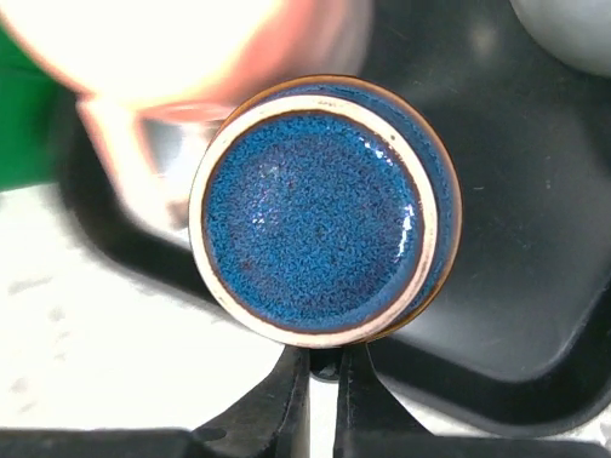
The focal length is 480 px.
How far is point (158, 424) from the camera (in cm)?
24.7
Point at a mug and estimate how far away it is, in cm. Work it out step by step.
Pixel: (325, 202)
Endpoints: (189, 211), (461, 211)
Apparent size = 461 − 189 = 272 px
True size ≈ 5.7 cm
Depth = focal length × true size ÷ apparent size = 480 × 5.7 ÷ 272 = 10.1 cm
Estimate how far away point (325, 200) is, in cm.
9.5
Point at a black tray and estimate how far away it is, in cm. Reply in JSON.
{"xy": [586, 242], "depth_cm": 18.8}
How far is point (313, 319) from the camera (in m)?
0.101
